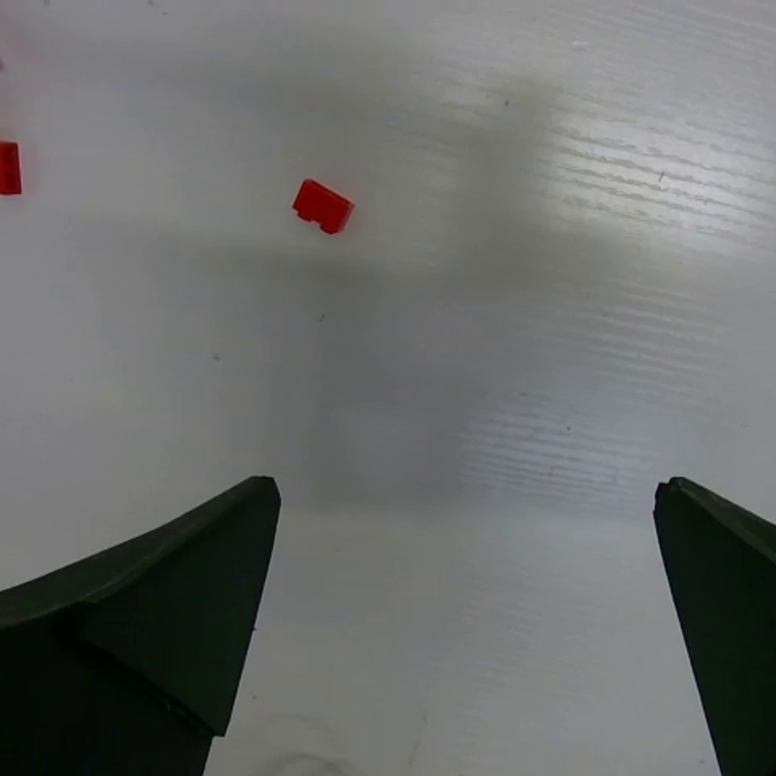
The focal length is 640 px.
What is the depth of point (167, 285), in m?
0.212
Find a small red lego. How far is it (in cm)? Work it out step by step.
Location: (319, 202)
Endpoints: (298, 193), (347, 222)
Size in pixels = √((347 − 298)² + (222 − 193)²) = 57 px
Real size ≈ 1.7 cm
Distance = focal length × real size ÷ size in pixels = 640 × 1.7 ÷ 57 = 19.1 cm
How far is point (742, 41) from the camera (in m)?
0.180
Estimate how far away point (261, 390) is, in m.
0.224
